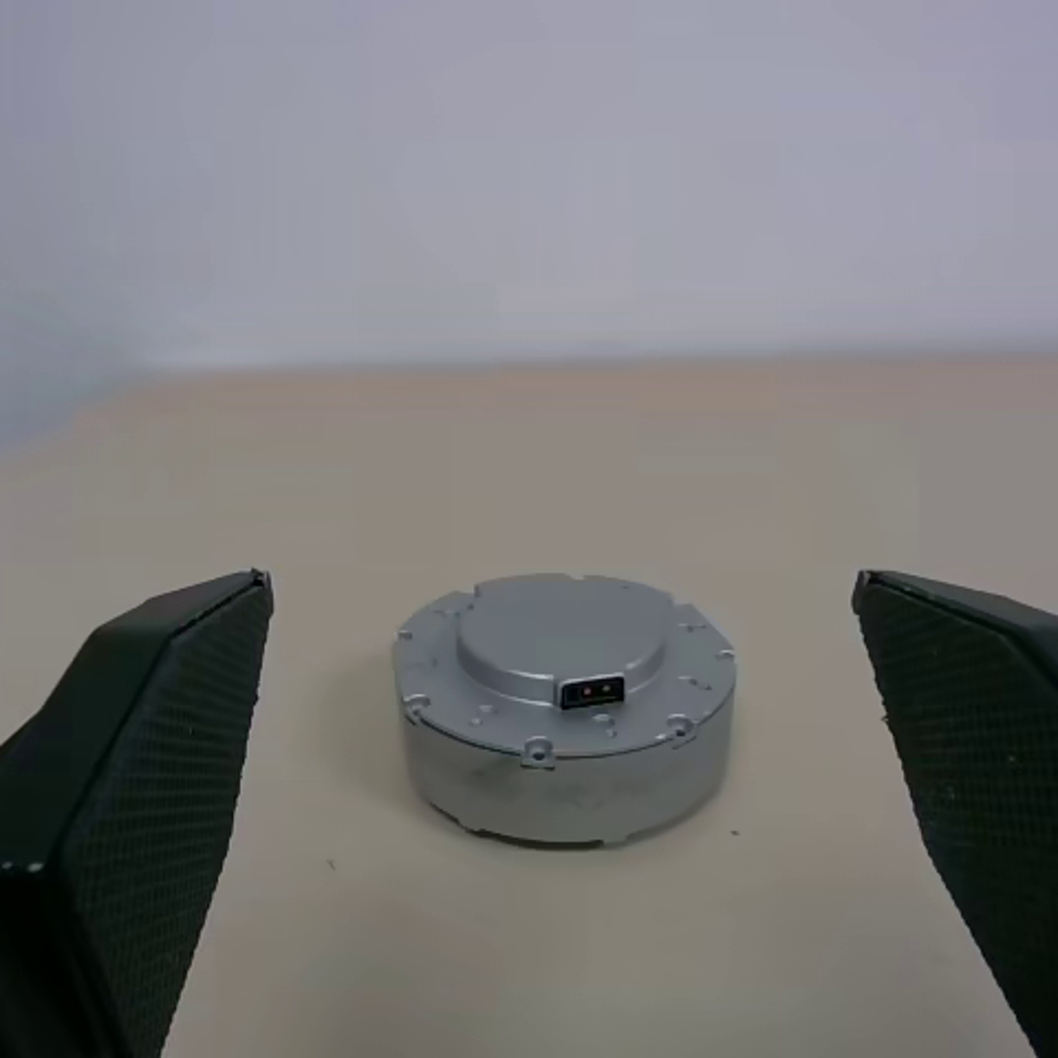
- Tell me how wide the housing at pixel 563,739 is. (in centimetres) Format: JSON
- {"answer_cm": 8.0}
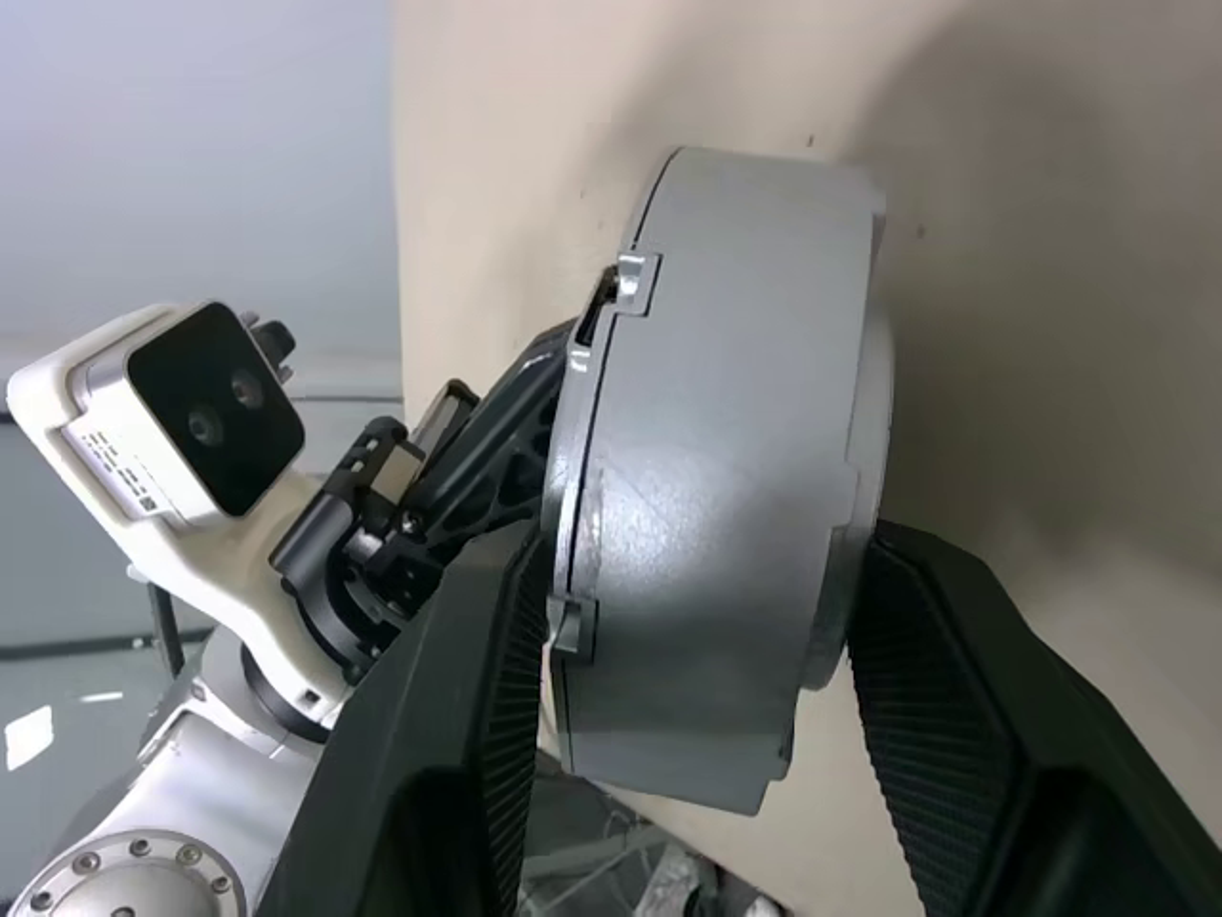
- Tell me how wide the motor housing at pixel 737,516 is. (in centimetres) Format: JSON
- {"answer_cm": 3.5}
